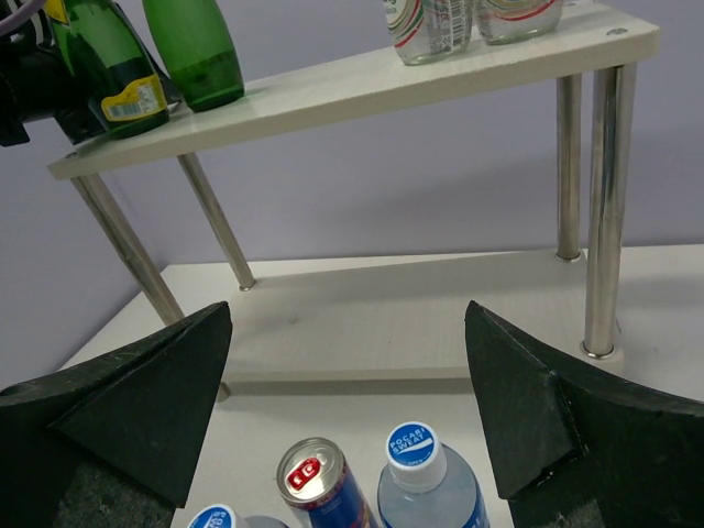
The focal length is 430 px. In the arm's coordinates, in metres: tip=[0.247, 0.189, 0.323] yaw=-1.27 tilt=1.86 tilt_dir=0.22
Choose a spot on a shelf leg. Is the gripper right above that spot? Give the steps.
Shelf leg: pixel (614, 83)
Spot straight below the gripper: (427, 520)
Error right in the picture ≈ 0.175 m
Error up in the picture ≈ 0.186 m
Picture right, in the arm's axes = (cos(yaw), sin(yaw)) = (cos(-1.27), sin(-1.27)) = (0.296, -0.955)
Picture up, in the arm's axes = (-sin(yaw), cos(yaw)) = (0.955, 0.296)
Move = error right × picture right + error up × picture up = 0.175 × (0.296, -0.955) + 0.186 × (0.955, 0.296) = (0.229, -0.112) m
Target = tip + move = (0.247, 0.189) + (0.229, -0.112) = (0.476, 0.077) m
Distance to move = √(0.229² + (-0.112)²) = 0.255 m
Lined up (within 0.02 m)? 0.255 ≥ 0.02, so no
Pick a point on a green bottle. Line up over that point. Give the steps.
Green bottle: pixel (189, 28)
Spot straight below the gripper: (427, 520)
Error right in the picture ≈ -0.127 m
Error up in the picture ≈ 0.316 m
Picture right, in the arm's axes = (cos(yaw), sin(yaw)) = (cos(-1.27), sin(-1.27)) = (0.296, -0.955)
Picture up, in the arm's axes = (-sin(yaw), cos(yaw)) = (0.955, 0.296)
Move = error right × picture right + error up × picture up = -0.127 × (0.296, -0.955) + 0.316 × (0.955, 0.296) = (0.264, 0.215) m
Target = tip + move = (0.247, 0.189) + (0.264, 0.215) = (0.511, 0.404) m
Distance to move = √(0.264² + 0.215²) = 0.340 m
Lined up already (within 0.02 m)? 0.340 ≥ 0.02, so no
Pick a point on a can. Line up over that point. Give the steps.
Can: pixel (316, 481)
Spot straight below the gripper: (427, 520)
Error right in the picture ≈ -0.082 m
Error up in the picture ≈ 0.057 m
Picture right, in the arm's axes = (cos(yaw), sin(yaw)) = (cos(-1.27), sin(-1.27)) = (0.296, -0.955)
Picture up, in the arm's axes = (-sin(yaw), cos(yaw)) = (0.955, 0.296)
Move = error right × picture right + error up × picture up = -0.082 × (0.296, -0.955) + 0.057 × (0.955, 0.296) = (0.030, 0.095) m
Target = tip + move = (0.247, 0.189) + (0.030, 0.095) = (0.277, 0.284) m
Distance to move = √(0.030² + 0.095²) = 0.100 m
Lined up already (within 0.02 m)? 0.100 ≥ 0.02, so no
